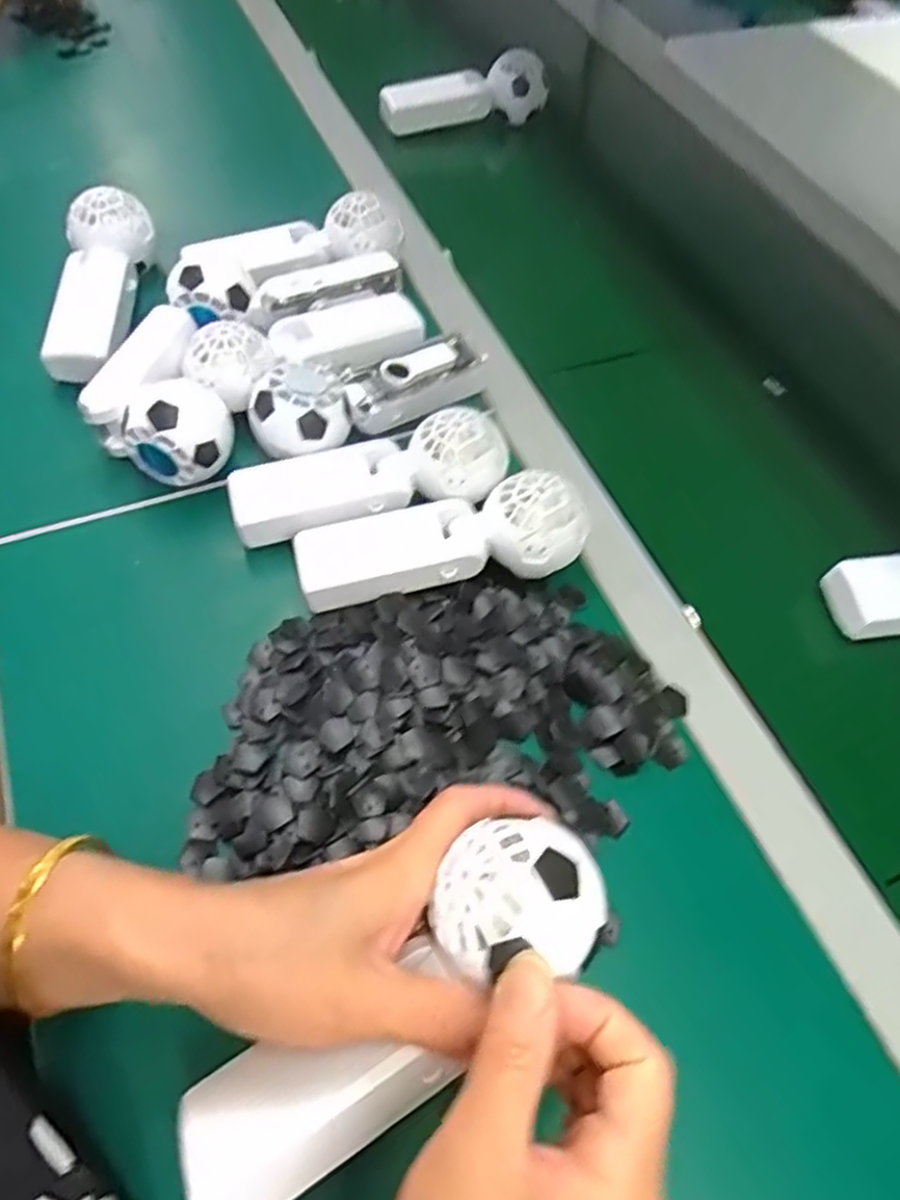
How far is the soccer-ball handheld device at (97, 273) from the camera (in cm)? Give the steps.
Endpoints: (118, 187), (79, 384)
Real size ≈ 14.5 cm
Size in pixels = sqrt((118 - 79)^2 + (384 - 187)^2) = 201 px
Focal length ≈ 720 px
Distance from the camera = focal length * real size / size in pixels = 720 * 14.5 / 201 = 51.9 cm
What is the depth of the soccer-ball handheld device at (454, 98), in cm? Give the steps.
Endpoints: (383, 124), (546, 76)
Real size ≈ 17.4 cm
Size in pixels = sqrt((546 - 383)^2 + (124 - 76)^2) = 170 px
Distance from the camera = focal length * real size / size in pixels = 720 * 17.4 / 170 = 73.7 cm
